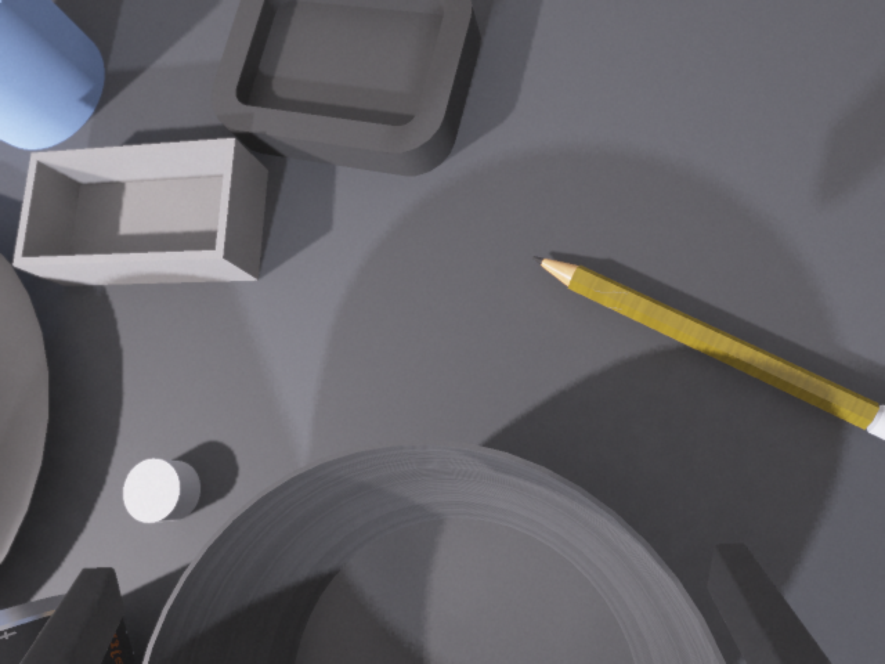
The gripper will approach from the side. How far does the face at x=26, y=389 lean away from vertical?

75°.

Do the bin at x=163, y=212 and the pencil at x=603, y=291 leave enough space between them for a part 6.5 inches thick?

No.

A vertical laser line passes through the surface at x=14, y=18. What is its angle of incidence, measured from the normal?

87°.

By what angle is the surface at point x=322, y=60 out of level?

0°.

